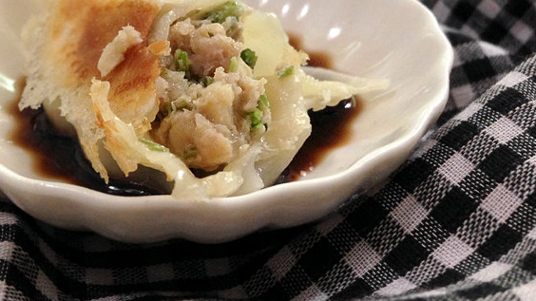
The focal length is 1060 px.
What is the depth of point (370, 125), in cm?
19.8
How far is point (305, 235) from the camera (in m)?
0.18
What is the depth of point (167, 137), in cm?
18.1
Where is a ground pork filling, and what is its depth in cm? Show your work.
Position in the image: (208, 91)
Opposite edges: (206, 171), (214, 11)
Size in pixels = sqrt((214 - 206)**2 + (171 - 11)**2) = 160 px
Physical size ~ 2.8 cm
Distance = focal length * physical size / size in pixels = 1060 * 2.8 / 160 = 18.6 cm
